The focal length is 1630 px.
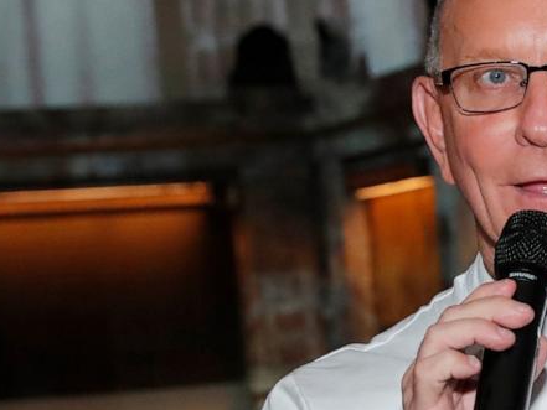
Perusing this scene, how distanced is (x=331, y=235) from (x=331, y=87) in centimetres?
78

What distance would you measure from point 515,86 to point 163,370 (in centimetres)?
764

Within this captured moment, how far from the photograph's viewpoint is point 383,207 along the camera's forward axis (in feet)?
26.6

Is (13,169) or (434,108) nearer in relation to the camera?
(434,108)

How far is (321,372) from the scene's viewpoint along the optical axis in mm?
1155

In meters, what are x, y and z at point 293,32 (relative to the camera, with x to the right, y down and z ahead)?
(0.10, -0.90, 8.50)

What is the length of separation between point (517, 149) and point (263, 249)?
292 inches

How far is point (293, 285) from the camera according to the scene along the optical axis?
840cm

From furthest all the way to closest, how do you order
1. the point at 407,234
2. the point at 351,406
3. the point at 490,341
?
1. the point at 407,234
2. the point at 351,406
3. the point at 490,341

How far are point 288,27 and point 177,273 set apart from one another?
4.64 ft

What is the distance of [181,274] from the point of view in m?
8.63

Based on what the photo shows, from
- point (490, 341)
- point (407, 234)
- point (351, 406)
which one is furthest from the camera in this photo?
point (407, 234)

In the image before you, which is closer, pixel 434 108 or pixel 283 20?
pixel 434 108

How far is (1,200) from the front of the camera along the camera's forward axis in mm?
8588

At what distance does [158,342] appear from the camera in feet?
28.5

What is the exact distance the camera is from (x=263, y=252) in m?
8.48

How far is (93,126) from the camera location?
8609 mm

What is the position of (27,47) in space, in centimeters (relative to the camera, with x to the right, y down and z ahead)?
(-127, -82, 858)

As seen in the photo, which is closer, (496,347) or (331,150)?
(496,347)

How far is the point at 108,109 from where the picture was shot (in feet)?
28.2

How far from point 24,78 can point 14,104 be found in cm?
14

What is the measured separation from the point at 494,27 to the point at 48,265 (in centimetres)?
775

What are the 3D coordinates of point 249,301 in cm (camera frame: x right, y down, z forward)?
(-12, 50, 847)
